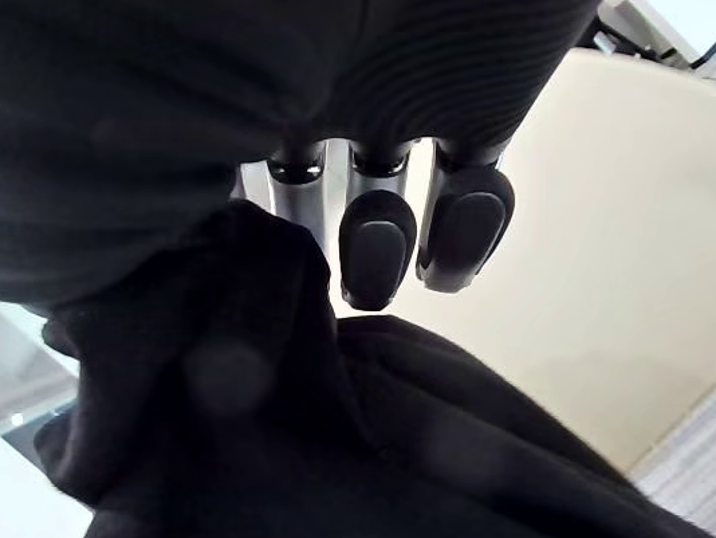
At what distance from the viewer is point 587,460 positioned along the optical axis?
72 mm

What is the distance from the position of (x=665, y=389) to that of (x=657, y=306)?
0.107ft

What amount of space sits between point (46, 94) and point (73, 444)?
5.3 cm

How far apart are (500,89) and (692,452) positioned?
94.5cm

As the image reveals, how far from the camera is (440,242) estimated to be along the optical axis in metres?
0.10

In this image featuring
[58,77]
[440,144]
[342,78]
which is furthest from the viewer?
[440,144]

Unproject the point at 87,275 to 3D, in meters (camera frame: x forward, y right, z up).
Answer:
(0.060, -0.039, -0.001)

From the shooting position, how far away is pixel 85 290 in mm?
63

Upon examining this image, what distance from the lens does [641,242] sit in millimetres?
149

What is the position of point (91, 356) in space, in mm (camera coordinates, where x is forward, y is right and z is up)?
(63, -41, -14)

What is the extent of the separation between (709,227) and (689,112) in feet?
0.13

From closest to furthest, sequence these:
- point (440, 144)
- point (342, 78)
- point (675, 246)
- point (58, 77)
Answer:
1. point (58, 77)
2. point (342, 78)
3. point (440, 144)
4. point (675, 246)

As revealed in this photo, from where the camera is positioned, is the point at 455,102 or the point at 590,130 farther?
the point at 590,130

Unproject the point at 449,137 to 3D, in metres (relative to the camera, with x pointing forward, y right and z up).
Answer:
(0.079, 0.018, 0.025)

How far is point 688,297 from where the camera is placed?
14.4cm

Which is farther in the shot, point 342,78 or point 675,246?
point 675,246

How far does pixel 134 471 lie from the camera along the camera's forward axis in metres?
0.07

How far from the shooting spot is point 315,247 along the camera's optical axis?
86 millimetres

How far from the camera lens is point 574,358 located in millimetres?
167

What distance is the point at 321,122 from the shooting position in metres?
0.07

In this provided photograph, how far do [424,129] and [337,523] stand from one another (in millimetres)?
68

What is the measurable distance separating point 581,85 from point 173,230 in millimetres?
148

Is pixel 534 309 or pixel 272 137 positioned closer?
pixel 272 137
